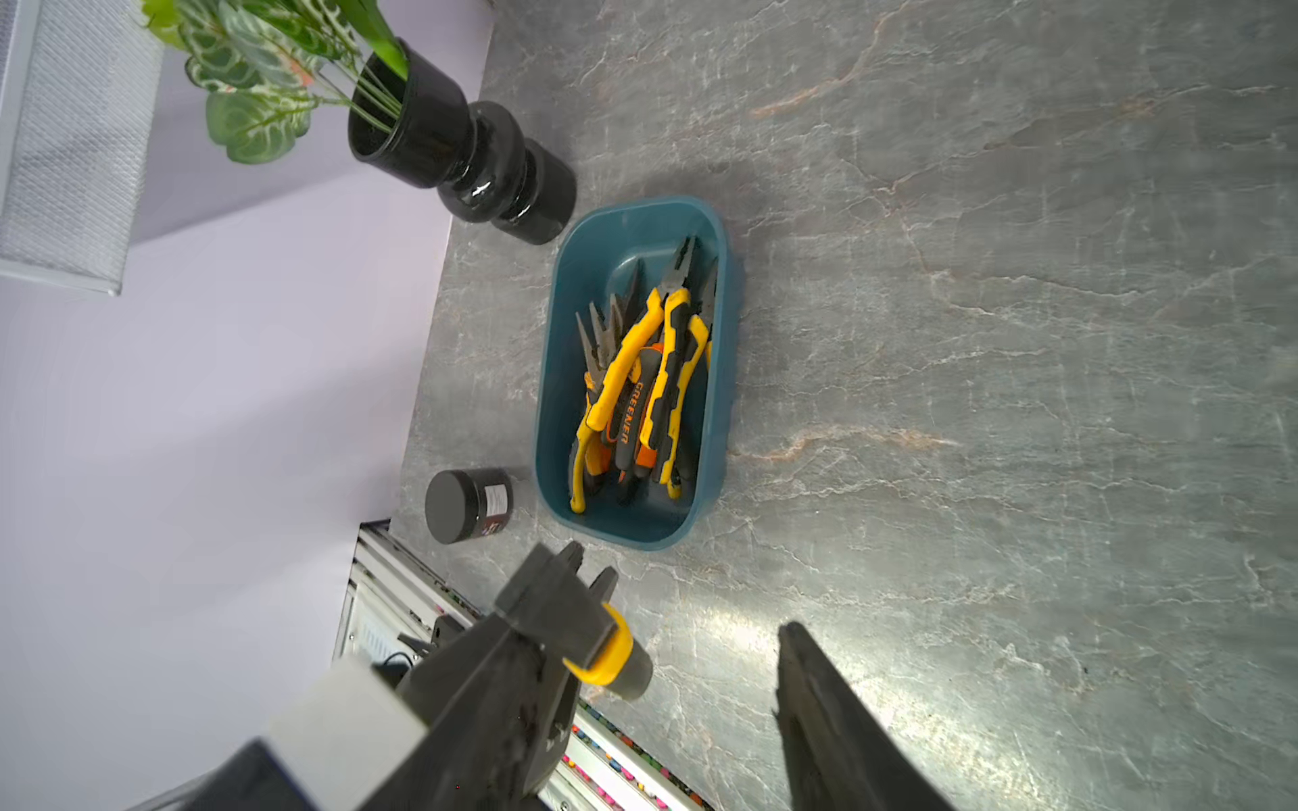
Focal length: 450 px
Give the leafy plant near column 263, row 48's coordinates in the camera frame, in centimeters, with axes x right, y down, z forward. -> (-26.6, -22.0, 31.0)
pos of the small jar relative to cam, x right, y down, z forward, in centimeters -> (-18.0, 9.5, 45.1)
